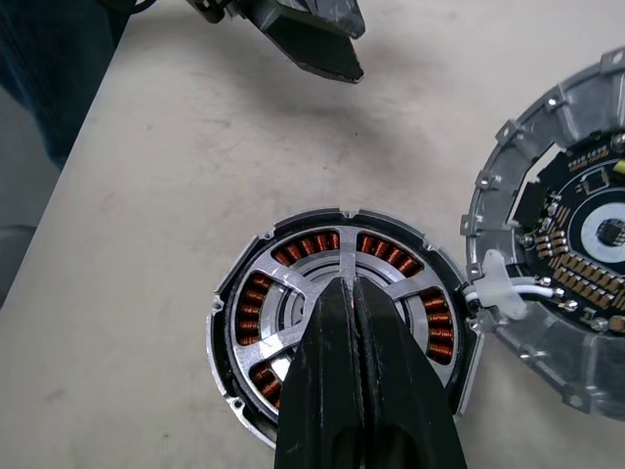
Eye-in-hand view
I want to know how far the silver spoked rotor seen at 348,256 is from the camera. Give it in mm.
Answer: 150 mm, roughly.
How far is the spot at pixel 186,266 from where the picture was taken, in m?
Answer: Around 0.177 m.
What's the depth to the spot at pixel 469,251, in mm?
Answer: The camera is 140 mm from the spot at pixel 469,251.
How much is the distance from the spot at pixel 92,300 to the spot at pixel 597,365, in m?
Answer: Around 0.180 m, point to point.
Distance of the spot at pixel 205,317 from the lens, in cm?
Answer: Estimated at 16.2 cm.
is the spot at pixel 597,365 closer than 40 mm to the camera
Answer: No.
